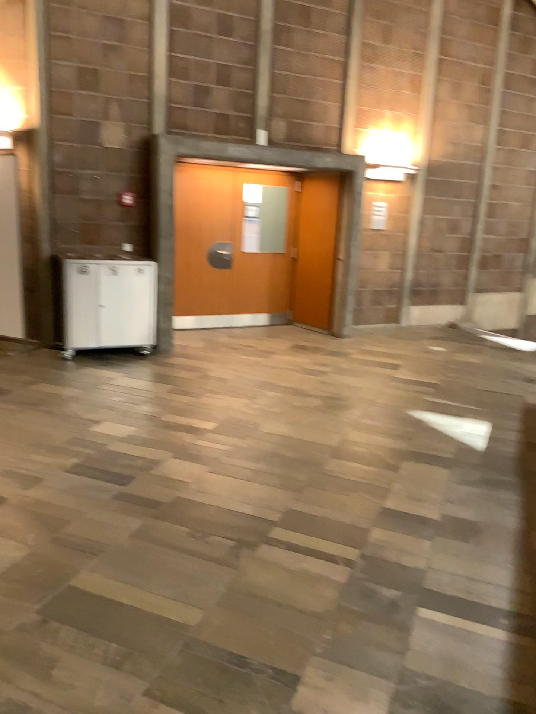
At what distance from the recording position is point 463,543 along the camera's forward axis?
9.64ft

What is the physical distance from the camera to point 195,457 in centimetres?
379

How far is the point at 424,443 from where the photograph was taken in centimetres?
419

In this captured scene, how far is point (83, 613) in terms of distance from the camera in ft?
7.51

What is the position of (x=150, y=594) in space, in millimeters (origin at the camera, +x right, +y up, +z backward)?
(-473, -998, -2418)

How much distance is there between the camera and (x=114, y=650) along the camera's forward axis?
2115mm

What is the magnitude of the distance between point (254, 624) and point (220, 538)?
0.62 meters

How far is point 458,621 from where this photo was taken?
2.36 m

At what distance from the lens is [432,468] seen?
3.78 meters

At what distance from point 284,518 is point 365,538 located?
425 millimetres

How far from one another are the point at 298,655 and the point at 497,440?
2721mm

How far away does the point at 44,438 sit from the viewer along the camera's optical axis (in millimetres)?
3975

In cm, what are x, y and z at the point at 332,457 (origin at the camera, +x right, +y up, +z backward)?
(43, -71, -389)

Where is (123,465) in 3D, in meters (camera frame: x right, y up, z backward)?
(-0.87, -0.71, -3.60)

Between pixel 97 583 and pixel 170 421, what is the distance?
6.51 feet

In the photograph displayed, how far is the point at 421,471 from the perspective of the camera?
3729mm

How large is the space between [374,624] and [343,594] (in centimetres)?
21

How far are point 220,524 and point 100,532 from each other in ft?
1.91
